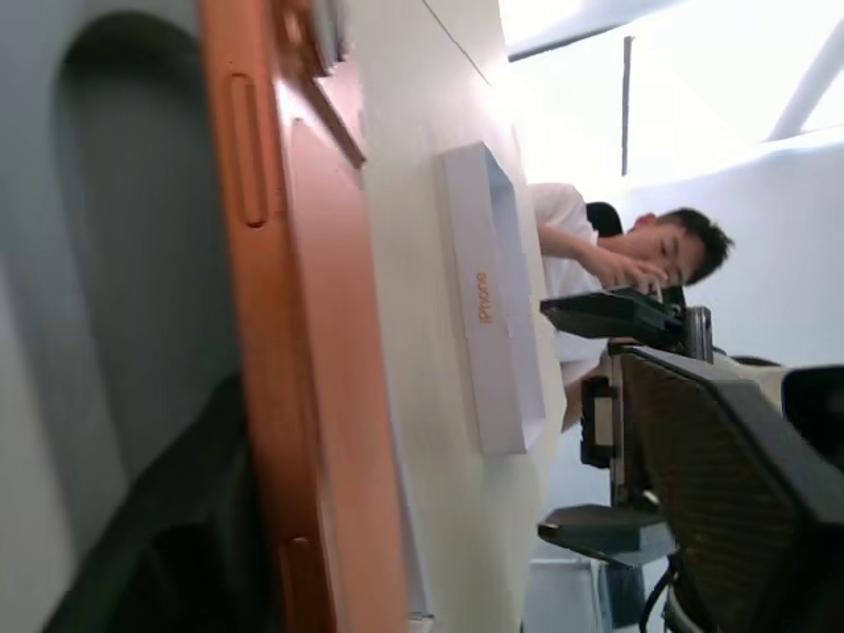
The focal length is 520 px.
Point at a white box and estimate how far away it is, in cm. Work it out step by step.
Position in the image: (482, 197)
Opposite edges: (477, 144), (515, 453)
Size in pixels = √((515 - 477)² + (453 - 144)²) = 311 px
True size ≈ 19.7 cm
Distance from the camera = focal length × true size / size in pixels = 520 × 19.7 / 311 = 32.9 cm
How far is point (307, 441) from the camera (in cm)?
6.4
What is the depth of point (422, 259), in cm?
26.9
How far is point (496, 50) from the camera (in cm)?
64.1
